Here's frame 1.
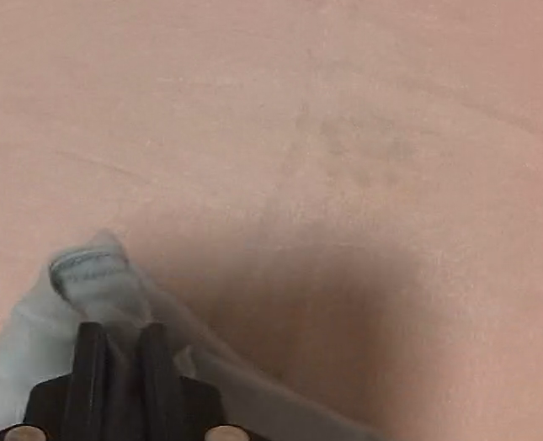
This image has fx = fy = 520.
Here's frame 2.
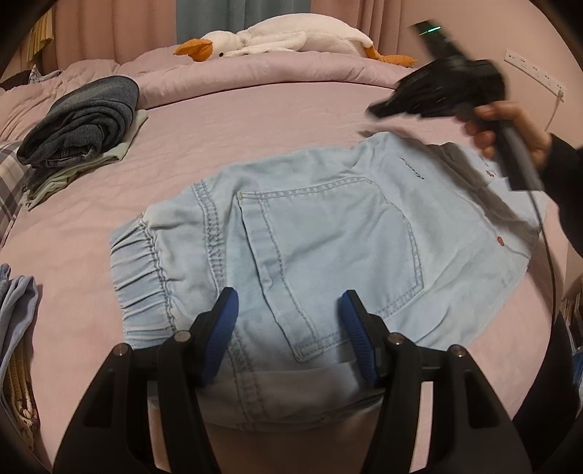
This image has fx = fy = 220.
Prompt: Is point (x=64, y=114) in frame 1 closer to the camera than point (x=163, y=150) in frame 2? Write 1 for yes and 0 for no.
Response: 1

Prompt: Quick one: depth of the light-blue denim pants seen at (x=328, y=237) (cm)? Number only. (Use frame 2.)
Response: 13.1

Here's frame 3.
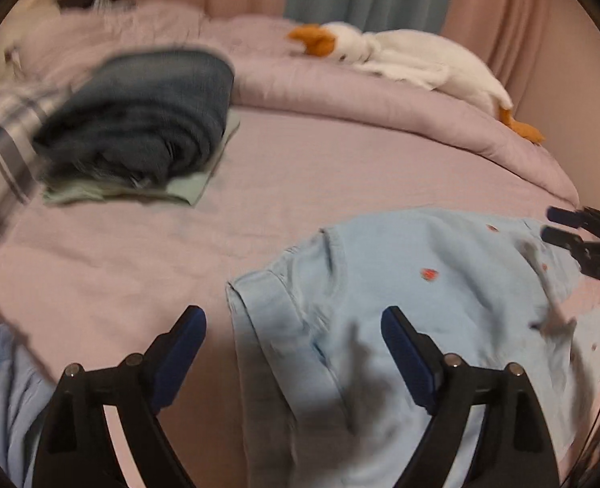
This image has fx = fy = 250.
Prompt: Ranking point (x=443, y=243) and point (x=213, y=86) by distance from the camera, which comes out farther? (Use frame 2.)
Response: point (x=213, y=86)

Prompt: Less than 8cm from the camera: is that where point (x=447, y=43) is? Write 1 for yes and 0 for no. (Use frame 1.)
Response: 0

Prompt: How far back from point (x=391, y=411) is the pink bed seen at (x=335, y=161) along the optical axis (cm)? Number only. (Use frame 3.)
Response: 15.8

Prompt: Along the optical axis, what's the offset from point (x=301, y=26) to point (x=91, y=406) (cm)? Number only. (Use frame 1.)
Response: -10.0

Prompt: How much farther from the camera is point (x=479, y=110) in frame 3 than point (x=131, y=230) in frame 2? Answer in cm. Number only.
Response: 31.3

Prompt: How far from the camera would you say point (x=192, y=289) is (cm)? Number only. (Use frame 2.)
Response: 11.3

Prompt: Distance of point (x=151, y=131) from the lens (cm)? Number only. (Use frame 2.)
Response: 26.0

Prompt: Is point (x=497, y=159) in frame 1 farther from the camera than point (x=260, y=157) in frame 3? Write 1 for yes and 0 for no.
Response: 0

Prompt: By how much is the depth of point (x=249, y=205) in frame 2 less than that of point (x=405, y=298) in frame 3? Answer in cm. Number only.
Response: 3.6

